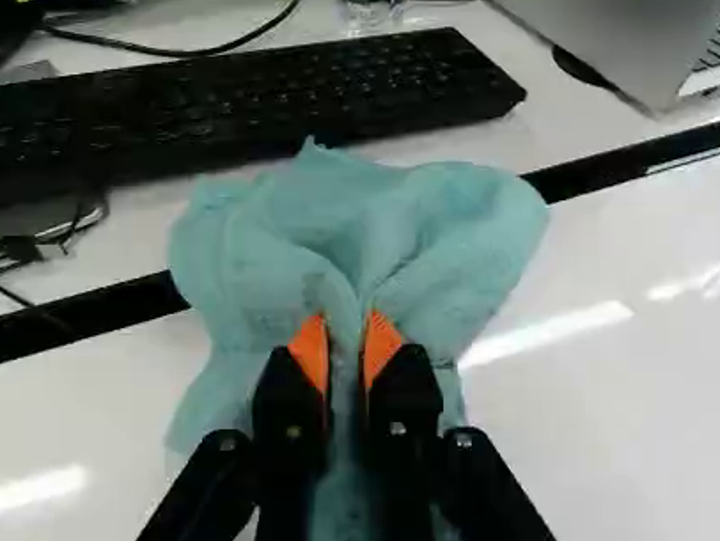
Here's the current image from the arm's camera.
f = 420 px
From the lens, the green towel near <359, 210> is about nineteen centimetres away.
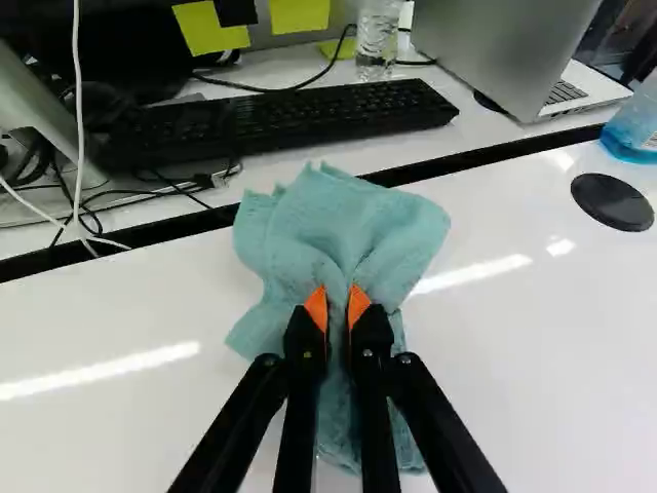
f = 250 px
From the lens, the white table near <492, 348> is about nineteen centimetres away.
